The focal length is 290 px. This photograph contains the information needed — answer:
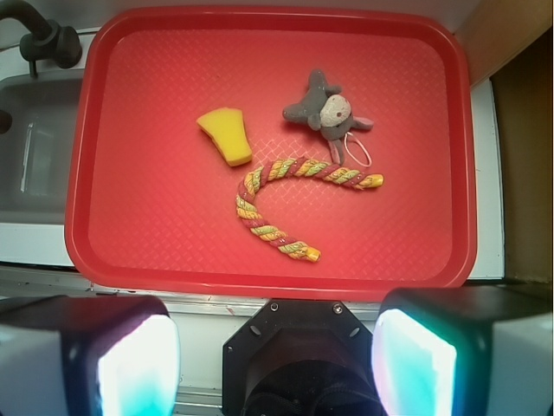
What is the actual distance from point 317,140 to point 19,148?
1.150 feet

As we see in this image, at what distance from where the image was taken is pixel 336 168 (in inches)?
11.41

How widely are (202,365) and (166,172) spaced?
0.671ft

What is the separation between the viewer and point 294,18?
0.30 m

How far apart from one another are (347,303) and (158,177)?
9.20 inches

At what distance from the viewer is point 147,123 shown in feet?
1.00

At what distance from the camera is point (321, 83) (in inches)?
11.25

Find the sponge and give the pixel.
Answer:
(226, 135)

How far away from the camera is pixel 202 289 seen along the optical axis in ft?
0.91

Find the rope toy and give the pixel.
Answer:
[248, 203]

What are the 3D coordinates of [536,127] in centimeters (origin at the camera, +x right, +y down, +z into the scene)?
(26.8, -8.3, 25.0)

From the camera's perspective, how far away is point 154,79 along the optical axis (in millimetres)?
309

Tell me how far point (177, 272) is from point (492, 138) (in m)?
0.38

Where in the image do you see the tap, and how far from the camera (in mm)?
(43, 39), 285 mm

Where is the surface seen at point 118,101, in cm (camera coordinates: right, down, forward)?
(-16.1, -12.2, 30.8)

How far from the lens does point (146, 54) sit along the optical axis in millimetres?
312

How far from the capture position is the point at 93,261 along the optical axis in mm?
288

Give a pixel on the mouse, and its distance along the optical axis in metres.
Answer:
(325, 107), 0.274 metres
